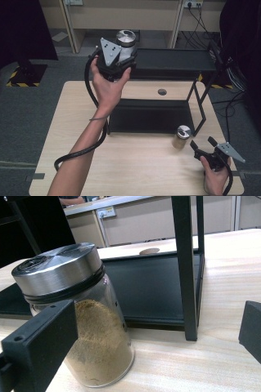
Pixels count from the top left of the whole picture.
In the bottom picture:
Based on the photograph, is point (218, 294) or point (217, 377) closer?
point (217, 377)

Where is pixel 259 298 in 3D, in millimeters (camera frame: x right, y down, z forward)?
(115, 4, 151)

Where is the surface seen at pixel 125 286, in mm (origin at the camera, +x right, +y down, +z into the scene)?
(-5, -9, 203)

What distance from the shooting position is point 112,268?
0.265 meters

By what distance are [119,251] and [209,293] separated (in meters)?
0.259

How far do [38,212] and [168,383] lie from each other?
1.558 meters

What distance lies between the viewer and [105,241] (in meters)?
1.498

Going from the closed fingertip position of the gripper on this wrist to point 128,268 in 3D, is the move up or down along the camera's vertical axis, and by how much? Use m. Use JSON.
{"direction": "up", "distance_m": 0.043}

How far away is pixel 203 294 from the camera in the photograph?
0.576ft

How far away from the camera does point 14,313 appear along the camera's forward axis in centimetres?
21.5

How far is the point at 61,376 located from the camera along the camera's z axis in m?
0.132

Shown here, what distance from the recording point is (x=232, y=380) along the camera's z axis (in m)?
0.097

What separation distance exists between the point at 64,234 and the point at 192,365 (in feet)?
4.863

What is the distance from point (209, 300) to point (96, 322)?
0.384ft

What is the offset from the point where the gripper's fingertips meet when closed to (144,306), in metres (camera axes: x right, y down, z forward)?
(-0.003, 0.005, 0.048)

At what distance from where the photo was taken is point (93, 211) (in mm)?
1378

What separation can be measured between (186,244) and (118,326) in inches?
2.38

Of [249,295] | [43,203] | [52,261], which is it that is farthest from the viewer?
[43,203]

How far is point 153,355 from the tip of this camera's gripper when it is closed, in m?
0.040

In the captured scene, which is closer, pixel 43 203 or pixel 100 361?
pixel 100 361

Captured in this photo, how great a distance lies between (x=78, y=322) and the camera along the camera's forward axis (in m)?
0.091

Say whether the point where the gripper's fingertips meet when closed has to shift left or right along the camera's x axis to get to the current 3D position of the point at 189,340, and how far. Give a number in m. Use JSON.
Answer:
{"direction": "right", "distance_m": 0.028}

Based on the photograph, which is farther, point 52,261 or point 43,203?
point 43,203

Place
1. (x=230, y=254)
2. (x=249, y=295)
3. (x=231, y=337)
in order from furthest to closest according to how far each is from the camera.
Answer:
(x=230, y=254) > (x=249, y=295) > (x=231, y=337)

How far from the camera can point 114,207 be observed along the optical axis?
51.91 inches

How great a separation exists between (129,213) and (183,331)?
1.324 metres

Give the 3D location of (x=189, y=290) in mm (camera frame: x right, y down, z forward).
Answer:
(36, -2, 105)
